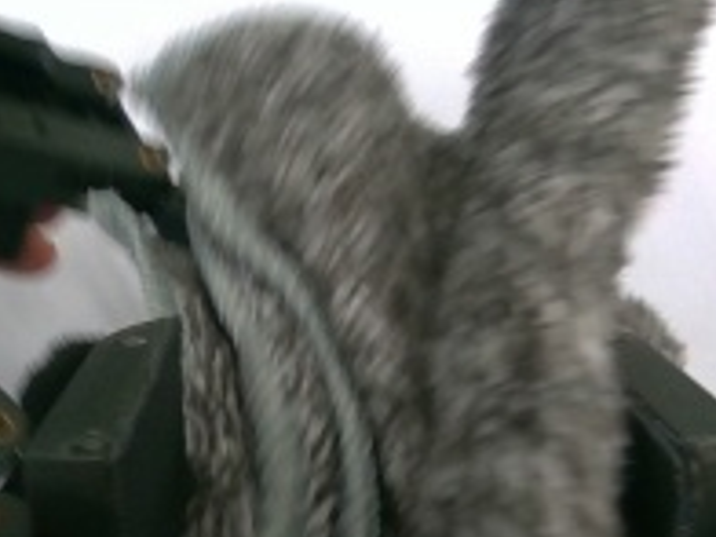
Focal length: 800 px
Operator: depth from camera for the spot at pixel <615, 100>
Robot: 0.099 m
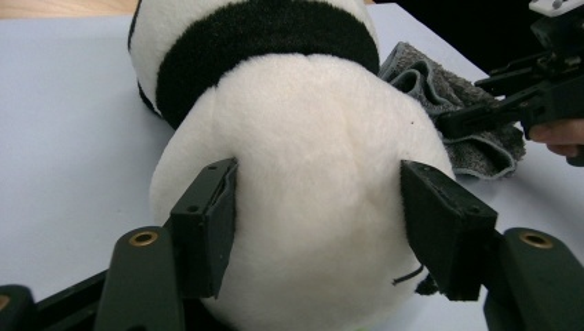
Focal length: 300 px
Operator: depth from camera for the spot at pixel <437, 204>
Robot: 0.078 m
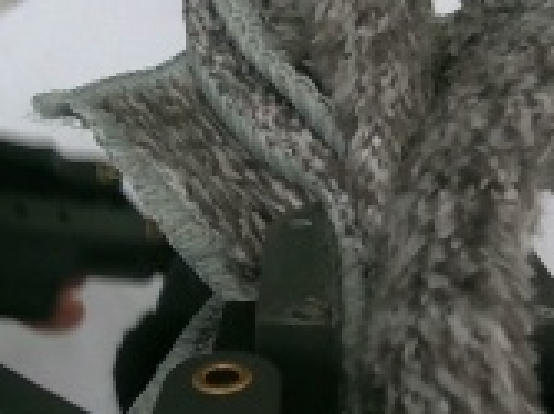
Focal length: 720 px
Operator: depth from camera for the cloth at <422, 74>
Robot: 0.102 m
